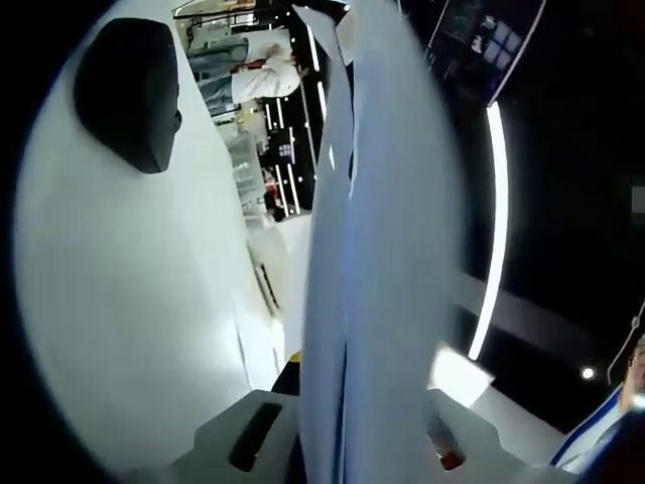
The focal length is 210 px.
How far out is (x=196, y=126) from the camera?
228 mm

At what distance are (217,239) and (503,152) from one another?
186.2cm

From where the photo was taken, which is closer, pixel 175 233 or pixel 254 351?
pixel 175 233

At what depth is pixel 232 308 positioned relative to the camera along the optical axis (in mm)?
237

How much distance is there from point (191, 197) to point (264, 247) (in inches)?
25.03

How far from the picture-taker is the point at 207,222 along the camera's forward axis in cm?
23.6

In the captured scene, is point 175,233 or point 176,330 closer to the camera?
point 176,330

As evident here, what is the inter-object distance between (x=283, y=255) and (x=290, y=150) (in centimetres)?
263.9

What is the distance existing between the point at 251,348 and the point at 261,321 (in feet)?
0.750

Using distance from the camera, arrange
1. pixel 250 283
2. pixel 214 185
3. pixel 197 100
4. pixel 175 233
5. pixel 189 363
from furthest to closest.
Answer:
pixel 250 283 > pixel 214 185 > pixel 197 100 > pixel 175 233 > pixel 189 363

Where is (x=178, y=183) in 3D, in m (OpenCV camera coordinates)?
(-0.147, -0.056, 0.149)

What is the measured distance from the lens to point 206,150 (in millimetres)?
299

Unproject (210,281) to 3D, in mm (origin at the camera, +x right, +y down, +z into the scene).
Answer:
(-130, 38, 183)

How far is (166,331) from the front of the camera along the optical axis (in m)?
0.076

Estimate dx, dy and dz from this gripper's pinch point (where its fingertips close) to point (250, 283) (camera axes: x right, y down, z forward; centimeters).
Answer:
(-23.1, 5.5, 39.5)

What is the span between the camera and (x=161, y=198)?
10.8cm

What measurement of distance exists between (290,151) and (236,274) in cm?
304.2

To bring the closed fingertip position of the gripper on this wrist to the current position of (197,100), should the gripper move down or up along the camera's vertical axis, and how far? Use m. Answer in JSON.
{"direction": "up", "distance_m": 0.287}

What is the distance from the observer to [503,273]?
59.00 inches

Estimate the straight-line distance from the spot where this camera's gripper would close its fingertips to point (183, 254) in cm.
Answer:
12.7

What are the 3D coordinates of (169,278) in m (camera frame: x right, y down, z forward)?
(-0.105, 0.022, 0.100)

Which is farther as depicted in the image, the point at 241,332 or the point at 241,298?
the point at 241,298

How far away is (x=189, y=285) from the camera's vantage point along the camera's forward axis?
0.425ft

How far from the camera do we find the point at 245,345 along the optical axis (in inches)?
8.77

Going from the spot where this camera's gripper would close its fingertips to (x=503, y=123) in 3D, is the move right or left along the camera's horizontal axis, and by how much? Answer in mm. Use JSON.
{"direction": "right", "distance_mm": 1282}

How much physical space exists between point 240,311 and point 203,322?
160 mm

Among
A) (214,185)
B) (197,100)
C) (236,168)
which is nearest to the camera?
(197,100)
